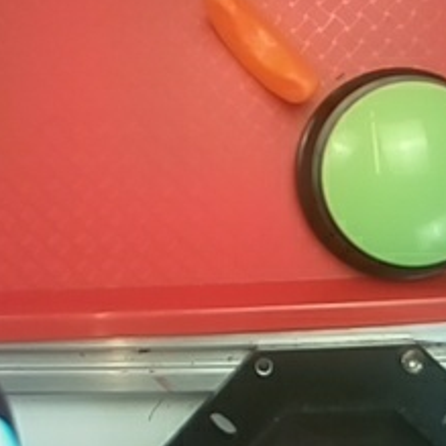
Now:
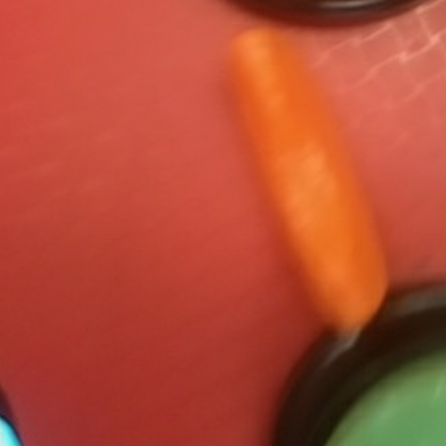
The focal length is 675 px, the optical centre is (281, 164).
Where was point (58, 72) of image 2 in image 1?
[115, 48]
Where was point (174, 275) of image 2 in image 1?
[213, 129]
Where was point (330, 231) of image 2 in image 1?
[282, 66]
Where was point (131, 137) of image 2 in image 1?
[165, 67]
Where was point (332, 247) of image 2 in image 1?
[286, 74]
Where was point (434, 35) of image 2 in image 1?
out of view
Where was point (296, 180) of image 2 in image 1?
[256, 48]
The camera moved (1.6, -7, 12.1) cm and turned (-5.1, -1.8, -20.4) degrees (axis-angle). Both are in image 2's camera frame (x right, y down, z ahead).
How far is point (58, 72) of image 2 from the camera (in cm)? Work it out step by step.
Match in image 1: (115, 48)
Lens distortion: small
Without the rotation = (115, 48) rotated by (5.1, 1.8, 20.4) degrees = (196, -61)
Parallax in x = 196 - 58 = 138 px
Pixels from centre = 196 - 281 = -85 px
Depth = (focal length * move right - pixels from centre * move ahead) / parallax = (675 * 1.6 - (-85) * 12.1) / 138 = (1080 - (-1028.5)) / 138 = 2108.5 / 138 = 15.3 cm
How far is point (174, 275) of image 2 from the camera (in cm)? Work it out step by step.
Match in image 1: (213, 129)
Lens distortion: small
Without the rotation = (213, 129) rotated by (5.1, 1.8, 20.4) degrees = (261, 52)
Parallax in y = 52 - 275 = -223 px
Pixels from centre = 52 - 164 = -112 px
Depth = (focal length * move down - pixels from centre * move ahead) / parallax = (675 * (-7) - (-112) * 12.1) / (-223) = (-4725 - (-1355.2)) / (-223) = -3369.8 / (-223) = 15.1 cm
